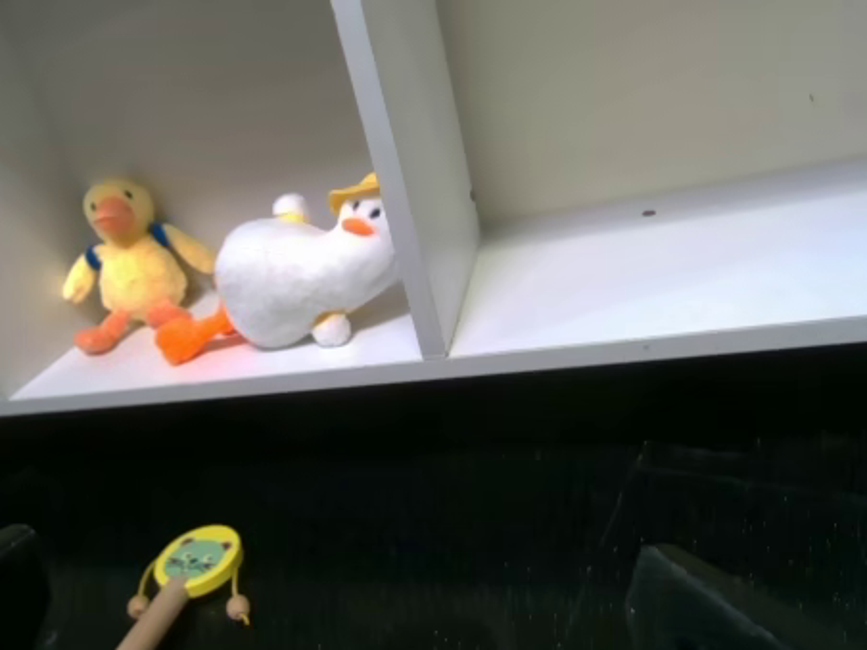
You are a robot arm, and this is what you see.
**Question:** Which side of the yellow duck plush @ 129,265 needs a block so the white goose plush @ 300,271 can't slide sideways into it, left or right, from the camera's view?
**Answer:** right

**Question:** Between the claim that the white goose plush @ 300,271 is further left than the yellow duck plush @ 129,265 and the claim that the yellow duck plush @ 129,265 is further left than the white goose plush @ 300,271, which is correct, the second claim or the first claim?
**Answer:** the second claim

